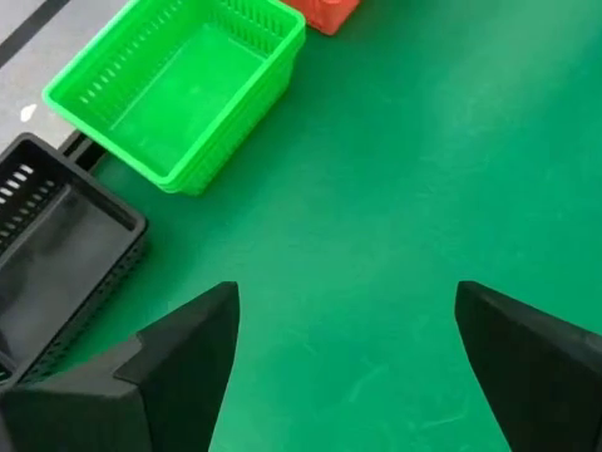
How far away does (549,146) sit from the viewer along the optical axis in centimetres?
32.5

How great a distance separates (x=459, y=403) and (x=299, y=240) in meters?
0.163

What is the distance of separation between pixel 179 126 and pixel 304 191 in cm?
11.4

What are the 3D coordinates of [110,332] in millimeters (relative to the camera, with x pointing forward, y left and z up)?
(301, 140, -78)

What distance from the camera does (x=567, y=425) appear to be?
0.064m

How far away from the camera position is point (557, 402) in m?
0.066

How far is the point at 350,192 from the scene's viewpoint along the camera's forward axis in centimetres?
32.1

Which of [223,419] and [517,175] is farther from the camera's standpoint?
[517,175]

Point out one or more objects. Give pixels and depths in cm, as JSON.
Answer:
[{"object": "black basket", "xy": [20, 276], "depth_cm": 30.9}, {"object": "green basket", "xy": [178, 87], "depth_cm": 33.8}]

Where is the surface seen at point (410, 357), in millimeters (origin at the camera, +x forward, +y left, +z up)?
(288, -79, -94)

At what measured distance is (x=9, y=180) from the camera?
0.933ft

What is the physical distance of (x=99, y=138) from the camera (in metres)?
0.262

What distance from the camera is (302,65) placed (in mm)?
352

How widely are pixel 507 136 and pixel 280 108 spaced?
189mm

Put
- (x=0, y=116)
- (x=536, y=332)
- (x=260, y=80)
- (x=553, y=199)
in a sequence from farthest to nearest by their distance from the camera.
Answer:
1. (x=0, y=116)
2. (x=553, y=199)
3. (x=260, y=80)
4. (x=536, y=332)

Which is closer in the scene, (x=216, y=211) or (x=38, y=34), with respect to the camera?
(x=216, y=211)

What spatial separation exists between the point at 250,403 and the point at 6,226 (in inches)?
8.61

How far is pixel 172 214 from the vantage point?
1.057 ft
